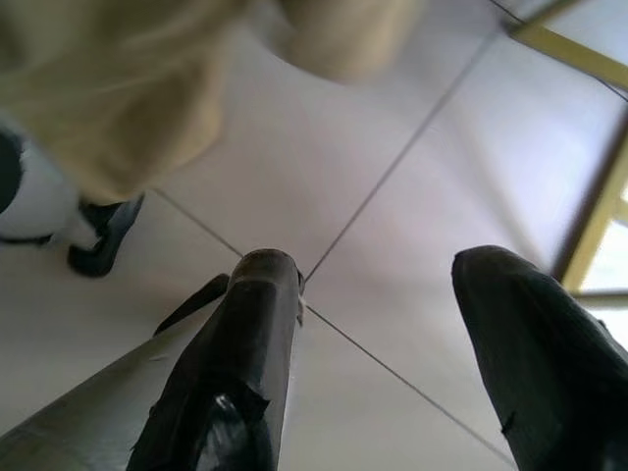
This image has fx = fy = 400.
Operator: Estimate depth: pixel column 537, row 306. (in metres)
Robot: Around 0.068 m.
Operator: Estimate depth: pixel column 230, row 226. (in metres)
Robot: Around 0.599 m.
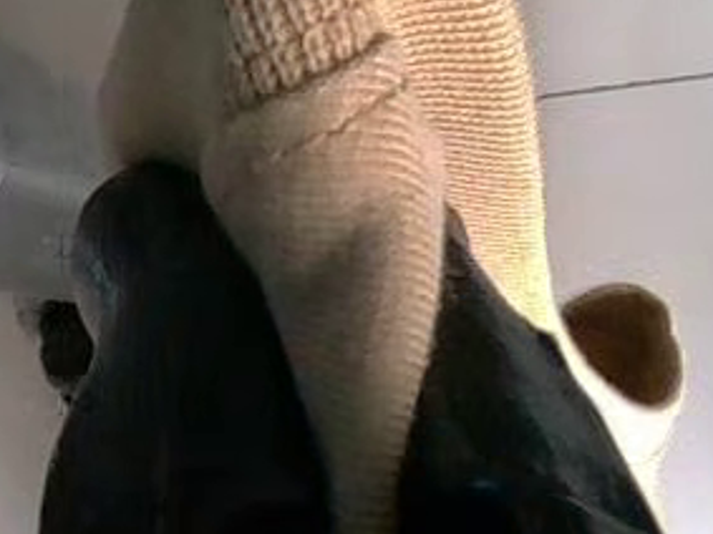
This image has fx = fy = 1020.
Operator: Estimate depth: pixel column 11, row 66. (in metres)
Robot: Around 0.301 m.
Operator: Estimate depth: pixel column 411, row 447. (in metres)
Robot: Around 0.062 m.
